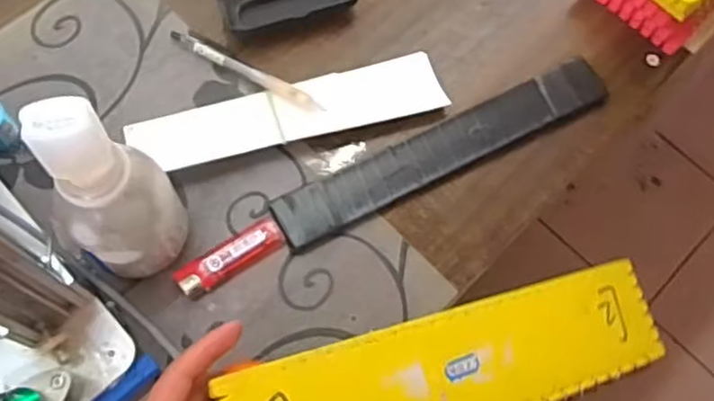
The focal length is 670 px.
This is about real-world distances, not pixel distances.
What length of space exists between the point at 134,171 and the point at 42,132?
77 mm

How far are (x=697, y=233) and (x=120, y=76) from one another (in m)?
1.040

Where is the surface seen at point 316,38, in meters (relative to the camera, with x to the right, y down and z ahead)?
(-0.034, -0.134, 0.555)

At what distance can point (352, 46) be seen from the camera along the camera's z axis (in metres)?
0.555

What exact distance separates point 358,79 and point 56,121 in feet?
0.871

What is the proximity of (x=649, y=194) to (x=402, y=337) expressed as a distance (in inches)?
37.12

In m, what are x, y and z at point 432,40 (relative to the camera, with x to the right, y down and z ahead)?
(0.063, -0.133, 0.561)

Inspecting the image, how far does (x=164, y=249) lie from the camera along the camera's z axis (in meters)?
0.445

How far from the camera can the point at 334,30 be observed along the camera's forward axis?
0.558 m

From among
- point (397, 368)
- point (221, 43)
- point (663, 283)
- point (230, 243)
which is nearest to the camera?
point (397, 368)

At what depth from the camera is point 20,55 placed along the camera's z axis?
0.536 meters

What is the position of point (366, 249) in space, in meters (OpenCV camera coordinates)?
(0.007, 0.036, 0.493)

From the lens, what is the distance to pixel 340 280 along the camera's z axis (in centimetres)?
48.5

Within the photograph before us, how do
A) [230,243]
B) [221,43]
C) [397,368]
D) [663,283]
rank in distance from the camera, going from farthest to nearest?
[663,283]
[221,43]
[230,243]
[397,368]

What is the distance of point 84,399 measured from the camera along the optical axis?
0.429m

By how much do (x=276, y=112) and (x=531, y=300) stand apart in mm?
237

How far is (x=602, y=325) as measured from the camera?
1.698 ft

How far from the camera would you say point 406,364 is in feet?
1.444

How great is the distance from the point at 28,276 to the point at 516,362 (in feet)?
1.060

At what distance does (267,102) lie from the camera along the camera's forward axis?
1.707 feet

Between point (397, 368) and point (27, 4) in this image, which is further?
point (27, 4)

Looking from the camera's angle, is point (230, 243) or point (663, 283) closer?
point (230, 243)

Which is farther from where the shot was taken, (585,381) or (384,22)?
(384,22)
